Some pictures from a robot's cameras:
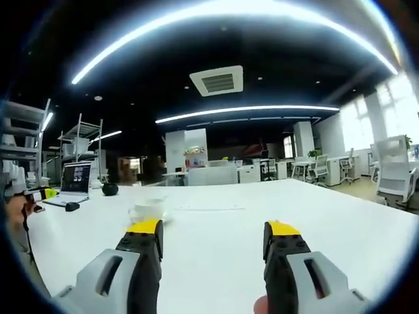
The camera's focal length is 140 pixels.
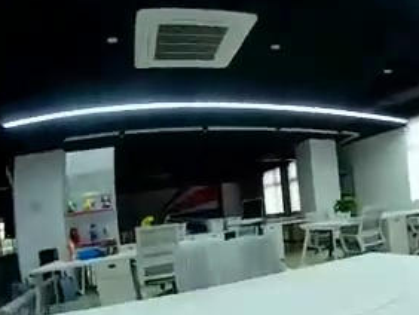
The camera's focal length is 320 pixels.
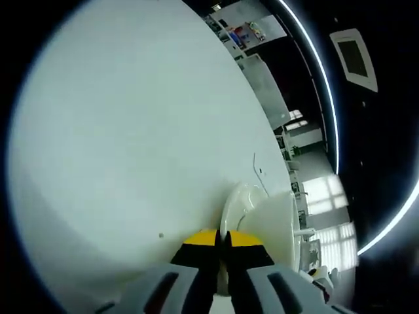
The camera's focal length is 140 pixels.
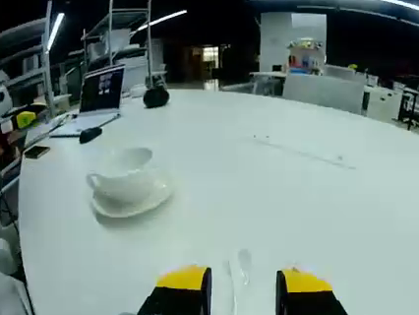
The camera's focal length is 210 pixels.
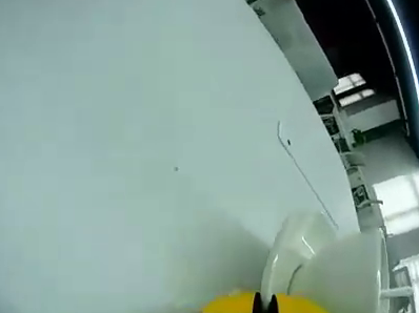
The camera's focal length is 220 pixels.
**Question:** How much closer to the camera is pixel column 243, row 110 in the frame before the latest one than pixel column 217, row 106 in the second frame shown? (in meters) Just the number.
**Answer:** 3.44

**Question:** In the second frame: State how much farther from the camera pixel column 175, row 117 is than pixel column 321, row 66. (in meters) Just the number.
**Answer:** 1.70

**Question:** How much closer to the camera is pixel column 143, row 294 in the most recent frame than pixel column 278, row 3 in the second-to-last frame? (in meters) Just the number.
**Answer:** 3.74

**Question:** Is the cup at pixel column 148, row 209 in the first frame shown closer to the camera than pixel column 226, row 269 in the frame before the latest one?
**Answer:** no

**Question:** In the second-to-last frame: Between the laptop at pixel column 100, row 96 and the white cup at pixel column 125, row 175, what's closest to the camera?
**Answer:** white cup

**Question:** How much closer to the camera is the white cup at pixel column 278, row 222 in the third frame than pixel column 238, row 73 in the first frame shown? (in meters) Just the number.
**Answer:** 1.99

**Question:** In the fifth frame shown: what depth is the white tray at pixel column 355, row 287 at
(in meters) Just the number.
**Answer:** 0.08

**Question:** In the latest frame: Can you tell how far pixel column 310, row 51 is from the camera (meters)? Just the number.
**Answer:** 0.81

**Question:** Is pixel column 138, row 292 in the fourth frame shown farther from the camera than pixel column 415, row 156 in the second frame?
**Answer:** no

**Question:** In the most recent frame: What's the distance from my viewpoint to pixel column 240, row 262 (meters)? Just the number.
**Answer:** 0.15

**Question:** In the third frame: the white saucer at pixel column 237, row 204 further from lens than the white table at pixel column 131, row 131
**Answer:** yes

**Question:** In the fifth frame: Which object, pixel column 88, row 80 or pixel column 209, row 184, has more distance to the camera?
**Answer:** pixel column 209, row 184

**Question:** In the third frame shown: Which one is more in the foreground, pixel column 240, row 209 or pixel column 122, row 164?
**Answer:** pixel column 122, row 164

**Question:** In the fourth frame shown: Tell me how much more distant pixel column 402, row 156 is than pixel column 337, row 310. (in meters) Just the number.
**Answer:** 0.34

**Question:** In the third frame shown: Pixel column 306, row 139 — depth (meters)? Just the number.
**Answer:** 5.03

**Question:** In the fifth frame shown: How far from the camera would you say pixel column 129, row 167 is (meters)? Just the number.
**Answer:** 0.12

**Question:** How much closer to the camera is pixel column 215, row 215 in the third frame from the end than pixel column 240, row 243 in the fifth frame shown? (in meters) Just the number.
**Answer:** 0.03

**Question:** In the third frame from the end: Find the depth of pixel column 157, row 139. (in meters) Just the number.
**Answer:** 0.09

